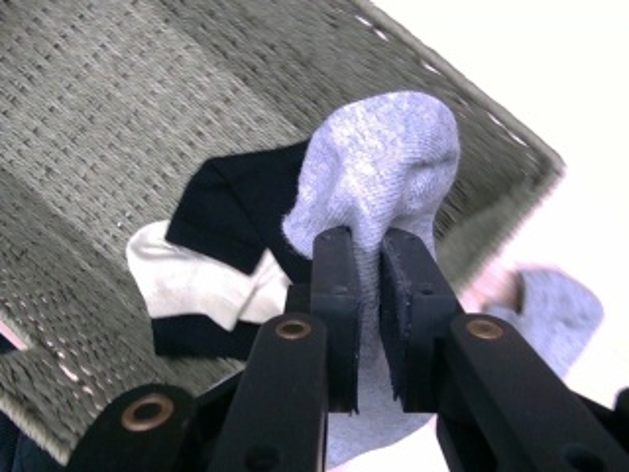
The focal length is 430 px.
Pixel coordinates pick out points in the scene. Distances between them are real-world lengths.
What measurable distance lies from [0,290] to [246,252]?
0.15 m

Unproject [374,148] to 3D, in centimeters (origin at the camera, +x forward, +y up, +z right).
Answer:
(10.8, 2.2, 1.5)

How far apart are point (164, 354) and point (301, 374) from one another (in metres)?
0.27

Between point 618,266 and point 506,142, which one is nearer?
point 506,142

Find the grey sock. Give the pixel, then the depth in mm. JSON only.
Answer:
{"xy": [382, 164], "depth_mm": 105}

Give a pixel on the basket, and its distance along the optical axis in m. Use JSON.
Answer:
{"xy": [57, 138], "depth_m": 0.326}

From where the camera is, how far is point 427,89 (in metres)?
0.21

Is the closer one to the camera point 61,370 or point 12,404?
point 12,404

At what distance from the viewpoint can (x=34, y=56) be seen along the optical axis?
0.33 meters

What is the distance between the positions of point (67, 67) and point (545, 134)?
1.176 feet

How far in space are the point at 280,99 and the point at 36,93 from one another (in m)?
0.19

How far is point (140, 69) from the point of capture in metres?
0.32

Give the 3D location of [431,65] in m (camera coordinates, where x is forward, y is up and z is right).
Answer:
(0.193, 0.078, 0.053)

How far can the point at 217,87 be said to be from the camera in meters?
0.32

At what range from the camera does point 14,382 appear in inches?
8.65

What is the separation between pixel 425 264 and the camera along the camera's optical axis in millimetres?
89

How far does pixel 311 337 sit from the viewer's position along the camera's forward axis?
0.235ft

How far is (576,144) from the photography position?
0.986ft

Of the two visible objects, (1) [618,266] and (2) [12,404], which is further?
(1) [618,266]
